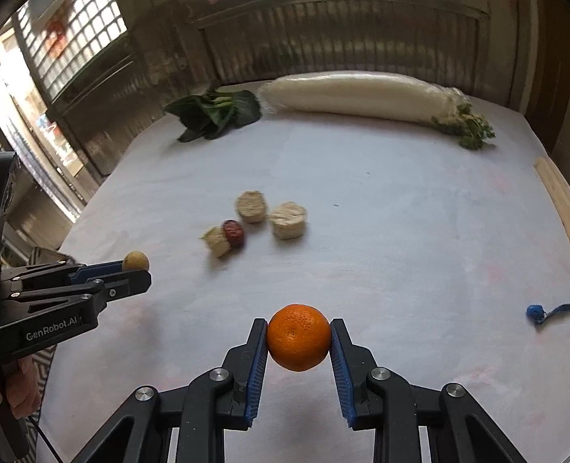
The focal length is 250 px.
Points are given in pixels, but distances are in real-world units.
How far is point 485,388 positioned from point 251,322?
176 millimetres

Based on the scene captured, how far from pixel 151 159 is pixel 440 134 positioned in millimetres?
470

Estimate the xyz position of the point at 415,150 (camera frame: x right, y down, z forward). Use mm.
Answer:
(153, -102, 261)

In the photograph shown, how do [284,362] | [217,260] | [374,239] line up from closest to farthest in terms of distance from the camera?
[284,362] < [374,239] < [217,260]

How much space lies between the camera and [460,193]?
8.14 inches

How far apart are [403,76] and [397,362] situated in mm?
335

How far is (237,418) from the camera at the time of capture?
5.8 centimetres

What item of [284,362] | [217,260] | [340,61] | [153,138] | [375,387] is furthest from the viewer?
[153,138]

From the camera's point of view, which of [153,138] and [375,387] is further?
[153,138]

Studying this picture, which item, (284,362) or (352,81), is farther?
(352,81)

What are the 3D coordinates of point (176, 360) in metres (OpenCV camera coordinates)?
(-0.086, 0.097, 0.163)

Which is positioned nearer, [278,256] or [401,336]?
[401,336]

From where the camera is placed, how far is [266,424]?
12.3 cm

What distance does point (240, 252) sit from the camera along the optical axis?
0.708 ft

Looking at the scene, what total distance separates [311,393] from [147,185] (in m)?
0.355

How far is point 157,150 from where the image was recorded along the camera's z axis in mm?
423

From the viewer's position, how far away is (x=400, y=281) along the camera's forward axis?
167 millimetres

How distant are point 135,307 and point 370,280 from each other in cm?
21.2

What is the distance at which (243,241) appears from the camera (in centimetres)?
21.8

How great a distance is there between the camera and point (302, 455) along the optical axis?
0.106 m

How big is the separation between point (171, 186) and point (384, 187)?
267mm

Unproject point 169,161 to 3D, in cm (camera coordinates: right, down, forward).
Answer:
(-19.0, -12.1, 37.3)

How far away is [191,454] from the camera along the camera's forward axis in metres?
0.038
